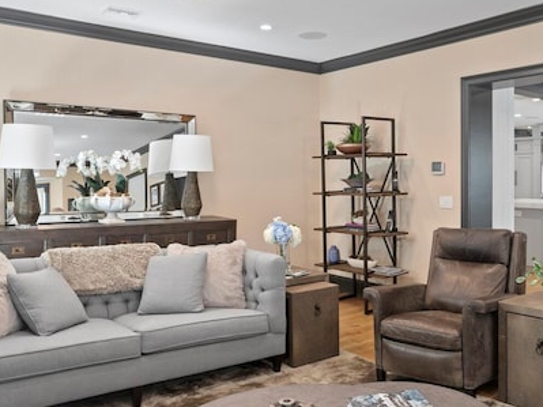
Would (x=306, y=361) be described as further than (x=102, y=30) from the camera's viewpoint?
No

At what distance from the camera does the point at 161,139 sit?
545 centimetres

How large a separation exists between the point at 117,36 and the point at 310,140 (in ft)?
7.79

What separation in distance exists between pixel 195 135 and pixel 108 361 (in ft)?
8.92

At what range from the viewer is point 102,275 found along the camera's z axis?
3616 mm

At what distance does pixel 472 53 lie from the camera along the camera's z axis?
4.75 m

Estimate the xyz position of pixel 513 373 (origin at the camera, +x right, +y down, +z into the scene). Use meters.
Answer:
(1.35, 0.95, 3.01)

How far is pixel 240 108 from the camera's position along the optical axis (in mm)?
5889

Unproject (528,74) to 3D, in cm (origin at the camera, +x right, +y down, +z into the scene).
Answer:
(209, -105, 430)

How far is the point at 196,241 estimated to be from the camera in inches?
197

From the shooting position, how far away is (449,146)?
5022 mm

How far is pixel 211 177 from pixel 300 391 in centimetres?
365

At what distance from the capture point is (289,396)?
2262 mm

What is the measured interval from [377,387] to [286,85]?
4411 millimetres

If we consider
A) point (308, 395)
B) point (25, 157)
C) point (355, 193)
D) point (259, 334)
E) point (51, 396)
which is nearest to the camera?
point (308, 395)

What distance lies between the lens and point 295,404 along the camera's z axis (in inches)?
83.4

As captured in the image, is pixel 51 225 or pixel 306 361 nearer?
pixel 306 361

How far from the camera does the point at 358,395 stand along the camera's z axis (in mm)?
2212

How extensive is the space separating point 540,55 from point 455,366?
2.63 meters

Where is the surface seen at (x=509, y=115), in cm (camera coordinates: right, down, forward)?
(230, -86, 516)

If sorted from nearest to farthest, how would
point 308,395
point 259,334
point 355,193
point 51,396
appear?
1. point 308,395
2. point 51,396
3. point 259,334
4. point 355,193

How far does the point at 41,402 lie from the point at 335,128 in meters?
4.29

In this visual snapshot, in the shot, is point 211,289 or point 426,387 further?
point 211,289
